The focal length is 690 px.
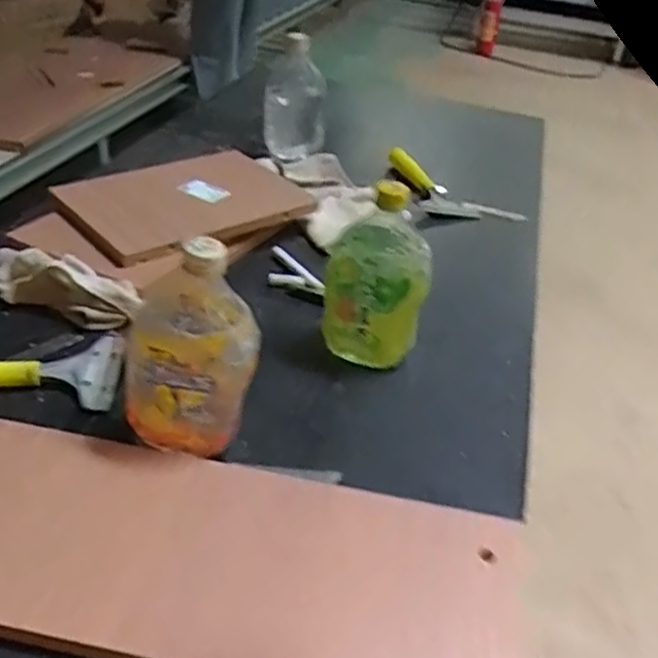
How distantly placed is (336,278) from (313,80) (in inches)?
22.36

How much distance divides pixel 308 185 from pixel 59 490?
27.85 inches

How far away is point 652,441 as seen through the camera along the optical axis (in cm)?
184.4

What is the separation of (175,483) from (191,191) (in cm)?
49.4

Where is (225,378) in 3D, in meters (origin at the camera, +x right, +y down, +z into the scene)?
(-0.082, 0.040, 0.546)

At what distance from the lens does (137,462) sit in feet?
1.83

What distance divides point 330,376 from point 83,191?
448 mm

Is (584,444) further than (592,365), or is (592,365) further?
(592,365)

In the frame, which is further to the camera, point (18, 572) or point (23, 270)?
point (23, 270)

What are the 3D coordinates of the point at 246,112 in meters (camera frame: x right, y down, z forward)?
(-0.165, -0.431, 1.363)

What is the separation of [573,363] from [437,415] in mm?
1435

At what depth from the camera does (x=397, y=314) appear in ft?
2.29

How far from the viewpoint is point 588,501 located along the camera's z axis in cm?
158.5

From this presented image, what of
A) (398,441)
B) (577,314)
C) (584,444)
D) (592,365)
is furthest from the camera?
(577,314)

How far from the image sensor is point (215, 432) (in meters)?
0.57

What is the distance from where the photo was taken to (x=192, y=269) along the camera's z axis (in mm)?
508

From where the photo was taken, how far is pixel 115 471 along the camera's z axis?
0.55 m

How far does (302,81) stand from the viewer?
1.12 meters

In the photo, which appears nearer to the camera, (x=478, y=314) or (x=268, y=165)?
(x=478, y=314)

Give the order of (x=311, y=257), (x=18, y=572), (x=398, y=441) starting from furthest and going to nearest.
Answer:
(x=311, y=257)
(x=398, y=441)
(x=18, y=572)

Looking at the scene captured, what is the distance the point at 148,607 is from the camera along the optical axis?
1.599ft

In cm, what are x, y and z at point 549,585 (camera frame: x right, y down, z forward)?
(43.7, 50.8, 135.6)

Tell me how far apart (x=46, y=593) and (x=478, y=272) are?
25.59 inches
